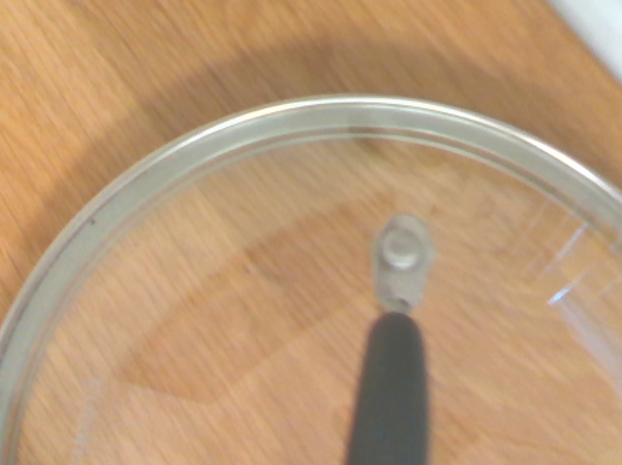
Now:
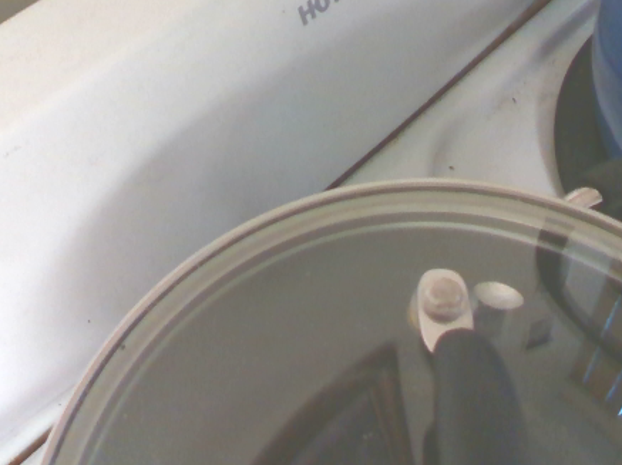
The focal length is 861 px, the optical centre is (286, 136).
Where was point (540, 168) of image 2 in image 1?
out of view
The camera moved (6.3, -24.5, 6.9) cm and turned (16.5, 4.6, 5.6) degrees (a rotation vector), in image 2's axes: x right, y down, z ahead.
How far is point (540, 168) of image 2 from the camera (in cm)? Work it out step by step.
Match in image 1: out of view, so can't triangulate
Estimated depth ≈ 32.1 cm
